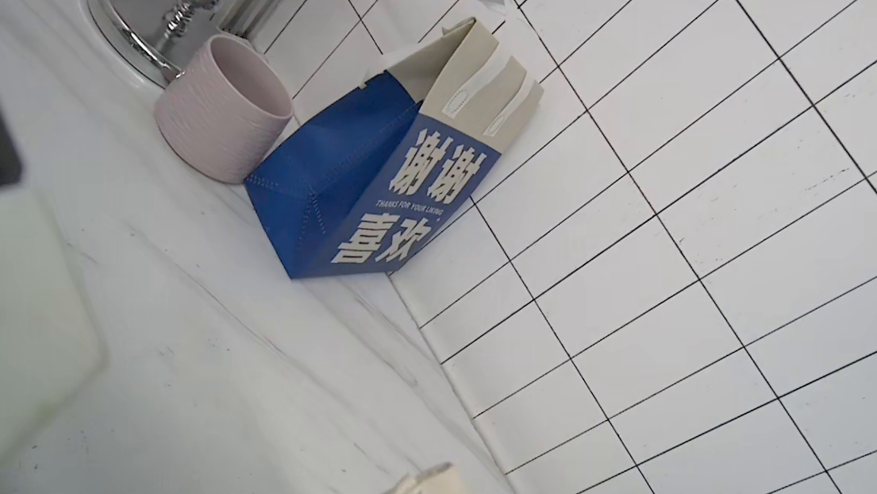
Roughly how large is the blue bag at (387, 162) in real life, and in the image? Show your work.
Actual size ~ 27.8 cm
Opposite edges: (280, 260), (508, 54)
Size in the image = sqrt((508 - 280)**2 + (260 - 54)**2) = 307 px
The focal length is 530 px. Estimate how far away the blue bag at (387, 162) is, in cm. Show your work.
Depth = focal length * actual size / size in the image = 530 * 27.8 / 307 = 48.0 cm
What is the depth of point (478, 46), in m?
0.437
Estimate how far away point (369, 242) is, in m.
0.555
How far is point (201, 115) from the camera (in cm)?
47.4
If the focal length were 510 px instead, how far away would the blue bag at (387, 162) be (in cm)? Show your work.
Depth = focal length * actual size / size in the image = 510 * 27.8 / 307 = 46.2 cm
